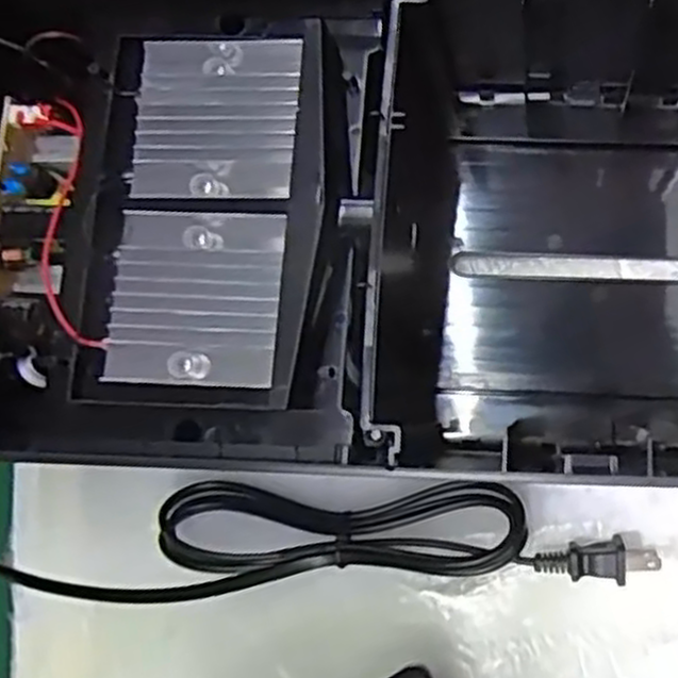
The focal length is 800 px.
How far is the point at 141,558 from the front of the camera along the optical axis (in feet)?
1.402

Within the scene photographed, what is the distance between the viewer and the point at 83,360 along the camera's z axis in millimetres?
356

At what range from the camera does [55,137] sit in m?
0.386

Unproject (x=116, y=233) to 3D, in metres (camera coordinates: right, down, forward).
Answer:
(-0.087, -0.046, 0.355)

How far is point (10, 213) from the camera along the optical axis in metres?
0.370

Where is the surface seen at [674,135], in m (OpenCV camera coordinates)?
(0.178, -0.109, 0.392)

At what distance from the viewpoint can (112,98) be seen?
357mm

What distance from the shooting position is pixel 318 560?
15.80 inches

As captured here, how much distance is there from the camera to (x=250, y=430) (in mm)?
336

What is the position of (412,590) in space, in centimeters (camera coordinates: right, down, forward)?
(4.0, 12.0, 40.7)

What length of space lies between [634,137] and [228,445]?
254 mm

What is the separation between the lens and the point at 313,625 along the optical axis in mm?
419

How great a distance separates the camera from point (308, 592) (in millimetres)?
420
